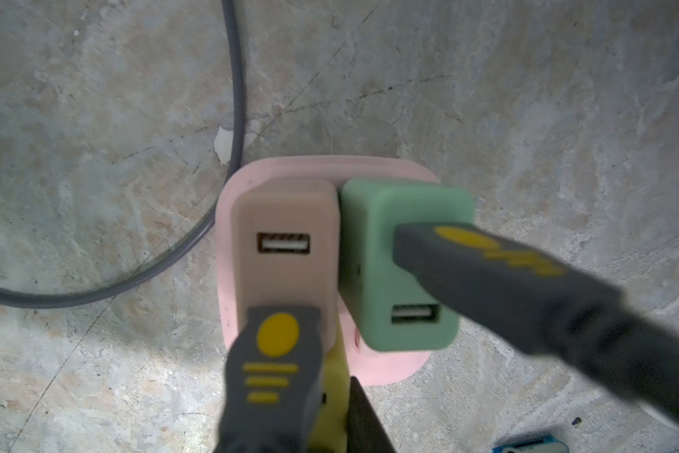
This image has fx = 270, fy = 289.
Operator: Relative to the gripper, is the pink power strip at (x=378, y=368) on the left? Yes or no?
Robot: no
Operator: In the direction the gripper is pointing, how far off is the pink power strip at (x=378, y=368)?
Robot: 1 inch
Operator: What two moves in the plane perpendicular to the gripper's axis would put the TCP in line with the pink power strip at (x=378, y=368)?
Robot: 0.036 m to the right / 0.020 m down
